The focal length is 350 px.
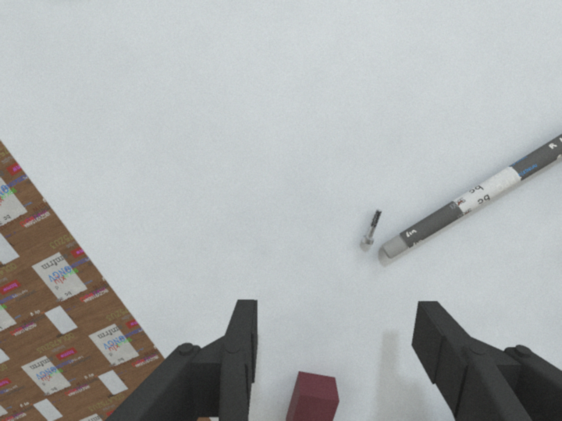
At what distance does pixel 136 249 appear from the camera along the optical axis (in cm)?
17.9

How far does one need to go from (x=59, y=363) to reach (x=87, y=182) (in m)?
1.258

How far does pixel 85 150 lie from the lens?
0.536ft

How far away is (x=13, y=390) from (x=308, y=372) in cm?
142.7

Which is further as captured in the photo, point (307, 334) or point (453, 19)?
point (307, 334)

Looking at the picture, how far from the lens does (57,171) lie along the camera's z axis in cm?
16.7

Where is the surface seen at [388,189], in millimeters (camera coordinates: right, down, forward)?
(52, -10, 168)

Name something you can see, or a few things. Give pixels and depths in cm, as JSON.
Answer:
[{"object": "bolt", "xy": [371, 229], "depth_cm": 17.0}, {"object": "block", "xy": [313, 398], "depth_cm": 18.8}, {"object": "pen", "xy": [474, 197], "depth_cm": 16.0}]

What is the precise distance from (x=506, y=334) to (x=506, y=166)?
97 millimetres

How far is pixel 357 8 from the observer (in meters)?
0.144

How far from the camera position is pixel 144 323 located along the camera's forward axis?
0.194m

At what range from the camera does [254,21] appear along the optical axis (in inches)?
5.72

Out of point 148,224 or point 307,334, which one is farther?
point 307,334

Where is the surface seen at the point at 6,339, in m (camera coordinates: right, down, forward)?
(-0.873, 0.411, 1.100)

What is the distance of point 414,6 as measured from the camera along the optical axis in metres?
0.143

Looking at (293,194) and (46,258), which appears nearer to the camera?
(293,194)

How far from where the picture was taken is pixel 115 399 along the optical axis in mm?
1175

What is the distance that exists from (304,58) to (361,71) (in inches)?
1.01
